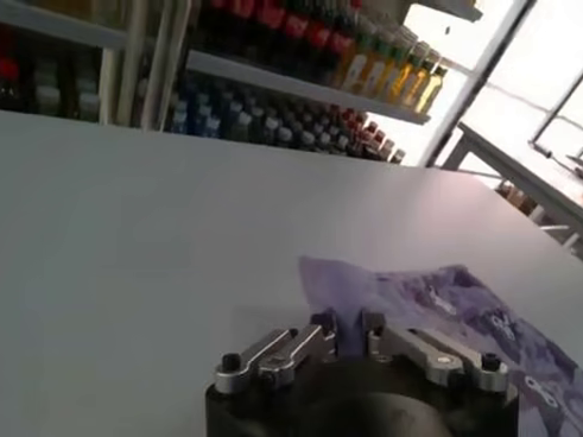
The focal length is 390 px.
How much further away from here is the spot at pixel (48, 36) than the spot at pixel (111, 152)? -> approx. 55.1cm
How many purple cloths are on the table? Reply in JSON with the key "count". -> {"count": 1}
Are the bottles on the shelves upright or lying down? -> The bottles on the shelves are standing upright.
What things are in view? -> A patterned purple cloth on a white table, a gripper, and shelves of bottles in the background.
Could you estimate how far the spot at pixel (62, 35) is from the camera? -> approx. 71.7cm
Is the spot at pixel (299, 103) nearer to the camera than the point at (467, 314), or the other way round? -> the point at (467, 314)
